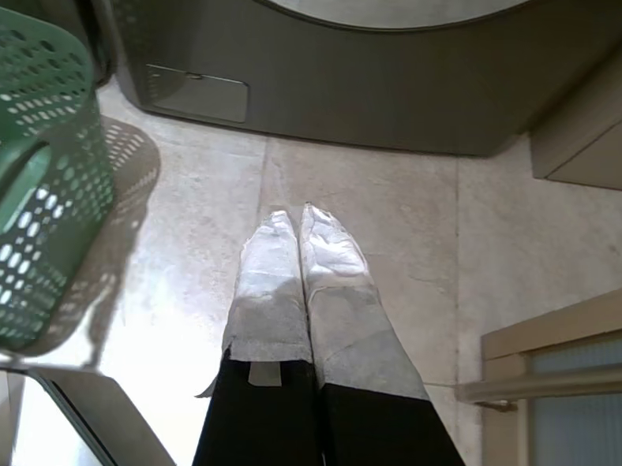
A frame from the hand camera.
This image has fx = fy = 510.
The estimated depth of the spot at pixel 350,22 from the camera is 593mm.
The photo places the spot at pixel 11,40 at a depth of 577mm.
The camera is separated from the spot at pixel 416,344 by 801mm.
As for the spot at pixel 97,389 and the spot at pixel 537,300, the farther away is the spot at pixel 537,300.
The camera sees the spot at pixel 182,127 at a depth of 859mm.
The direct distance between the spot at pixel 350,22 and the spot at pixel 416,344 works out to 476mm.
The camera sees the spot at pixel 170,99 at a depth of 799mm.
